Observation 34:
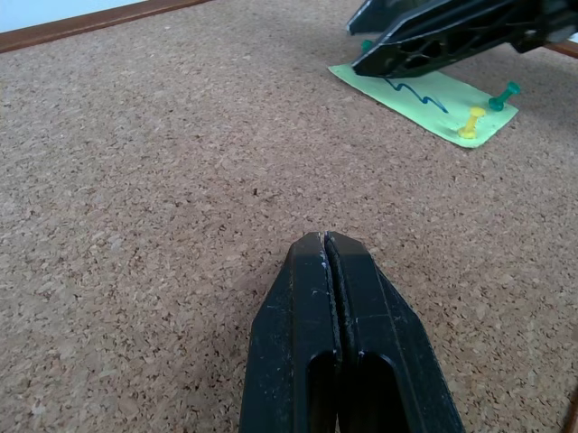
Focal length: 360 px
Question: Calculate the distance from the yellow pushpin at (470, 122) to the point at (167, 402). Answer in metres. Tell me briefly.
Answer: Around 0.154 m, point to point.

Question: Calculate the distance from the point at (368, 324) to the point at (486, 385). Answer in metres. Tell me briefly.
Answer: Somewhere around 0.049 m.

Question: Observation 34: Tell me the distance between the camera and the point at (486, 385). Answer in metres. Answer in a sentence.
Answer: It's 0.089 m away.

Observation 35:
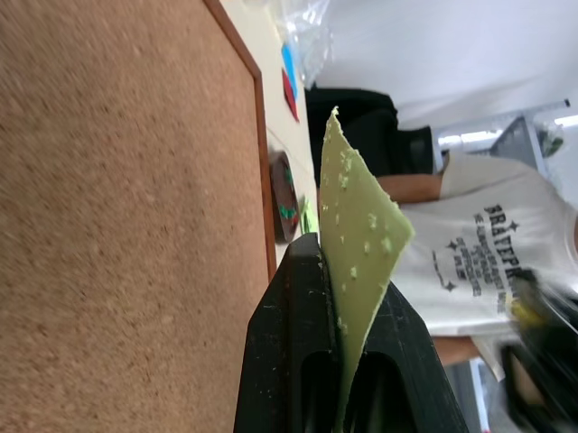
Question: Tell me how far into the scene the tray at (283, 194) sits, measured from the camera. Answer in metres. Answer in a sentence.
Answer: It's roughly 0.367 m from the lens.

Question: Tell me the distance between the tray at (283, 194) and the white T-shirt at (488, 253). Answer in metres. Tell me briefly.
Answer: About 0.636 m apart.

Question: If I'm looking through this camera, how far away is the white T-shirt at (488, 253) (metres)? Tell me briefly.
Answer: Roughly 0.797 m.

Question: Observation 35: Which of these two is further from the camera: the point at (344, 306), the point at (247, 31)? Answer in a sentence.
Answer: The point at (247, 31) is farther.

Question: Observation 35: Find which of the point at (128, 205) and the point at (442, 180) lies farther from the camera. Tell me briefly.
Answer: Farther: the point at (442, 180)

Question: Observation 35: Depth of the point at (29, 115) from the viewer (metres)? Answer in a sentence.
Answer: That's 0.099 m.

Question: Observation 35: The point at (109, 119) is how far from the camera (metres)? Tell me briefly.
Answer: Depth: 0.129 m.

